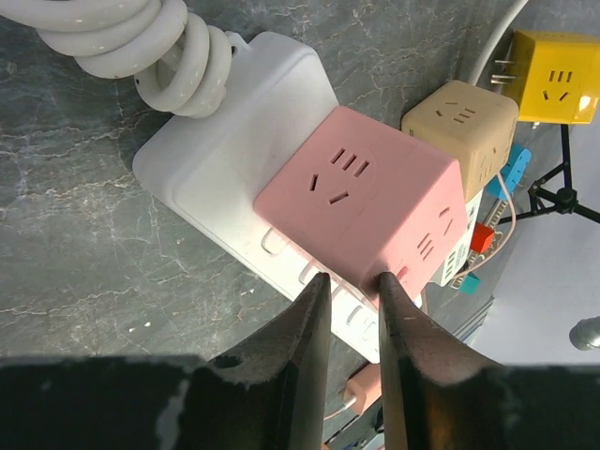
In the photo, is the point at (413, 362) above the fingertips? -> No.
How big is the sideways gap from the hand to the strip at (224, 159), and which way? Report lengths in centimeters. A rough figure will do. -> For the strip at (224, 159): 4 cm to the left.
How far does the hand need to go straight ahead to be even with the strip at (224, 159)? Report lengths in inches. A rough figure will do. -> 1 in.
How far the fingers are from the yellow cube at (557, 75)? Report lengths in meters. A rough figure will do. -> About 0.25 m straight-line.
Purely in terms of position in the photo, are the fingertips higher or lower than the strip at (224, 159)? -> The fingertips are lower in the photo.
